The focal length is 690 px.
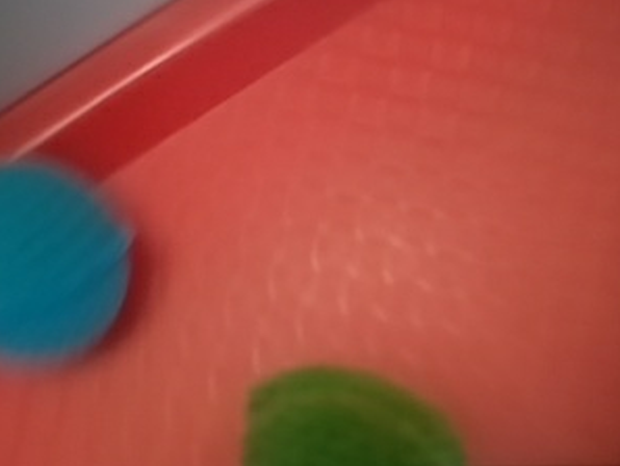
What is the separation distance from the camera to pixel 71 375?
149mm

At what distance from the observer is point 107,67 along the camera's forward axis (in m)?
0.145

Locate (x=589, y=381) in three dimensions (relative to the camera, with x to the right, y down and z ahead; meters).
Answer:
(0.062, 0.032, 0.145)

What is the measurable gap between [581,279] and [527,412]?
0.105 feet

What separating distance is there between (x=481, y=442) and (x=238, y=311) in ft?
0.198

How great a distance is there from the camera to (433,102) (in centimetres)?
15.4

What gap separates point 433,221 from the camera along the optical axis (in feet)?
0.495

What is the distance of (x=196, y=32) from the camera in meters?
0.146

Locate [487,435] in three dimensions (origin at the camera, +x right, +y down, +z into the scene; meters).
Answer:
(0.039, 0.044, 0.144)

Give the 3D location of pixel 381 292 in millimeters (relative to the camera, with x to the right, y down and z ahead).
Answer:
(15, 13, 149)

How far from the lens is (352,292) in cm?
14.9

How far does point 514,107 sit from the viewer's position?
0.154 m

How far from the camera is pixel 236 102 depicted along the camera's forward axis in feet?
0.508

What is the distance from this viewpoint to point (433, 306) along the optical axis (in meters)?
0.148
